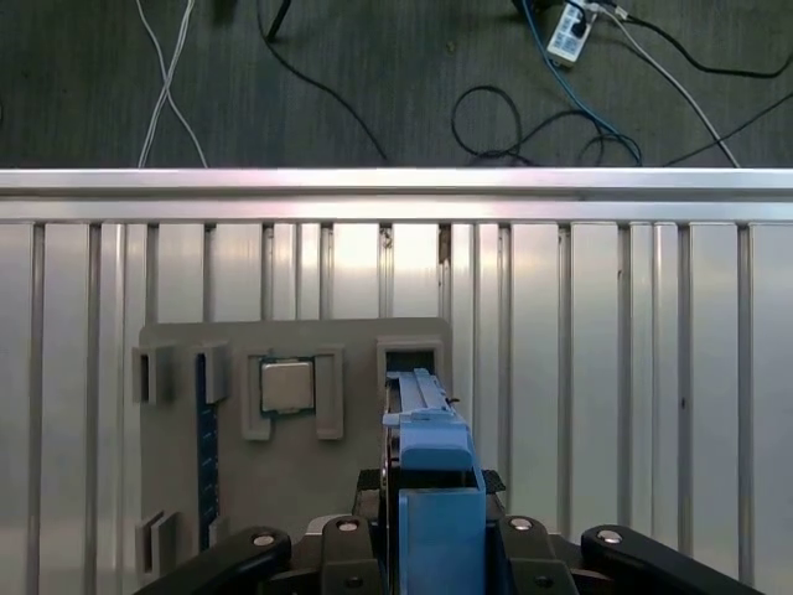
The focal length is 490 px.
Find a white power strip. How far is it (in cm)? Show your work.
Location: (565, 46)
Opposite edges: (555, 29), (585, 42)
Size in pixels = √((585 - 555)² + (42 - 29)²) = 33 px
Physical size ≈ 7.6 cm
Distance from the camera = focal length · physical size / size in pixels = 490 · 7.6 / 33 = 112.8 cm
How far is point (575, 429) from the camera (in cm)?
32.8
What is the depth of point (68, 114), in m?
1.21
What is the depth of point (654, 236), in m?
0.33
